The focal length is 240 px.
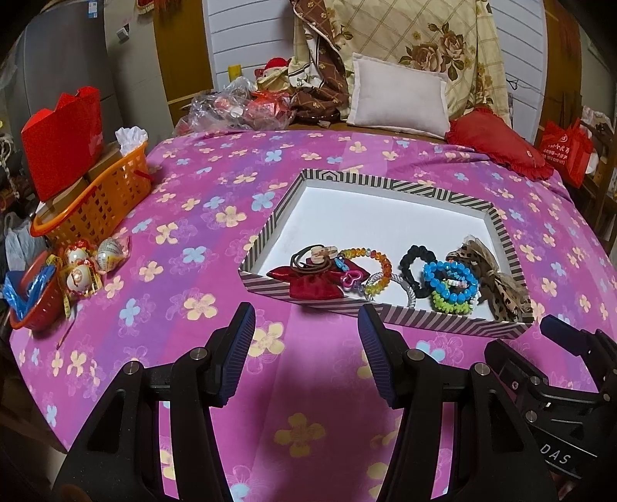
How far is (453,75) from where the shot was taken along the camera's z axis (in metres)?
0.661

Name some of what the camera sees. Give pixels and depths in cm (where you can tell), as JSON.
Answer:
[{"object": "leopard-print bow scrunchie", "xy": [498, 278], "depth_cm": 20.5}, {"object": "red satin bow", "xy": [313, 284], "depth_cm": 19.9}, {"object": "red bowl", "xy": [37, 308]}, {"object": "shallow striped box lid", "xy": [390, 184], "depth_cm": 35.1}, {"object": "orange bead bracelet", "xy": [380, 267]}, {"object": "red cushion", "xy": [498, 143]}]

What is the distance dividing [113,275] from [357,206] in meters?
0.406

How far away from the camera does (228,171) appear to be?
48.2 centimetres

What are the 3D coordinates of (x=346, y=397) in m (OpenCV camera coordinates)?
(0.036, 0.125, 0.176)

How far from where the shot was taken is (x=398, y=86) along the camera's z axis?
2.323 ft

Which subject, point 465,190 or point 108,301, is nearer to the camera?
point 108,301

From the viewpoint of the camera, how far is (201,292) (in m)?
0.263

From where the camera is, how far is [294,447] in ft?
0.480

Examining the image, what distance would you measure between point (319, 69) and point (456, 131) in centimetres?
56.6

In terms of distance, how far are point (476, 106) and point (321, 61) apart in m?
0.688

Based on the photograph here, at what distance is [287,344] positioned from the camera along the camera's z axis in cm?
21.6

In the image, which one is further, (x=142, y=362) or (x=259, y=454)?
(x=142, y=362)

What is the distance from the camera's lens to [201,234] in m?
0.337

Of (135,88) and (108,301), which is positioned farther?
(135,88)

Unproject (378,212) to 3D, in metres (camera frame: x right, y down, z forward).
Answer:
(0.111, -0.062, 0.344)

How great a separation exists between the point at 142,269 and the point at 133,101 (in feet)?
4.969

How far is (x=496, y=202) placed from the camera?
0.366 meters
